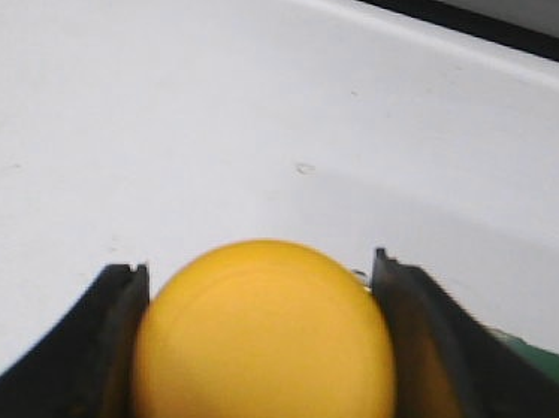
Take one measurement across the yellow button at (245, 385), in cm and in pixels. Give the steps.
Real size ≈ 3.6 cm
Endpoints: (133, 385), (393, 385)
Size in pixels = 393 − 133 = 260 px
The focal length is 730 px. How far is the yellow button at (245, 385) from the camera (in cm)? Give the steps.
Distance = focal length × real size / size in pixels = 730 × 3.6 / 260 = 10.1 cm
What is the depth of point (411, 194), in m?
0.386
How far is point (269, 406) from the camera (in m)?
0.098
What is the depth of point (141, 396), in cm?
10.2
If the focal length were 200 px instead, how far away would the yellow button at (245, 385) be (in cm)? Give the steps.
Distance = focal length × real size / size in pixels = 200 × 3.6 / 260 = 2.8 cm
